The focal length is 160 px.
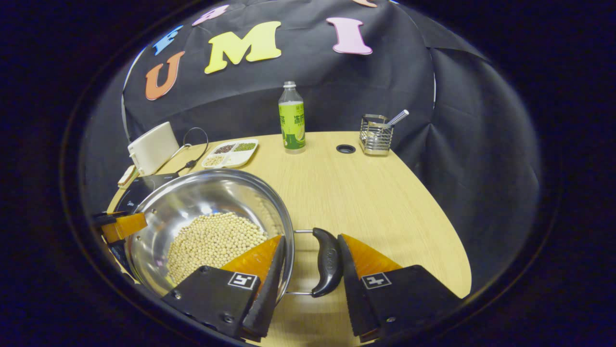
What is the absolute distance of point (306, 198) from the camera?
276 millimetres

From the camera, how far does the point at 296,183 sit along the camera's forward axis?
12.31 inches

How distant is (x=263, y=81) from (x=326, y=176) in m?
0.524

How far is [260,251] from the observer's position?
4.13 inches

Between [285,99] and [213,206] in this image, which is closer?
[213,206]

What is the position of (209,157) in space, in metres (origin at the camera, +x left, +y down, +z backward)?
(0.301, -0.068, -0.396)

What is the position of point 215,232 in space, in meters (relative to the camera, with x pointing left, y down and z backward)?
(0.141, 0.094, -0.191)

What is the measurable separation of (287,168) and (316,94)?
16.53 inches

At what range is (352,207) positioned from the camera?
25.2cm

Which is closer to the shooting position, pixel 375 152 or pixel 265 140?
pixel 375 152

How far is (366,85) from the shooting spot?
0.522 metres

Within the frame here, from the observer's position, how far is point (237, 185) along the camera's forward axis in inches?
8.42

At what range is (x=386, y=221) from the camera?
219 mm

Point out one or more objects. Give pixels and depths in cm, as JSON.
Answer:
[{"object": "pot", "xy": [192, 202], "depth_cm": 21.2}]

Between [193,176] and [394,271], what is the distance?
0.972ft

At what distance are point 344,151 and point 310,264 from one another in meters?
0.342

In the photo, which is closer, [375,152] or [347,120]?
[375,152]

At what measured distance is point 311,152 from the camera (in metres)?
0.422
